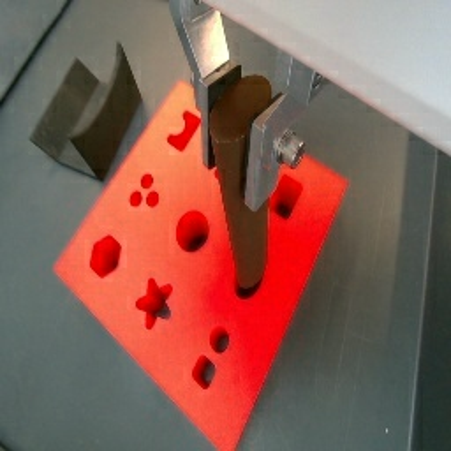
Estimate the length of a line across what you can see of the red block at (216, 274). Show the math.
Real size ~ 22.6 cm
Edge pixels: (97, 204), (290, 318)
Size in the image = sqrt((290 - 97)**2 + (318 - 204)**2) = 224 px
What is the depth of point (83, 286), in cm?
28.3
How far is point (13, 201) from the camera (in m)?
0.388
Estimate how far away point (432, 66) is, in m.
0.056
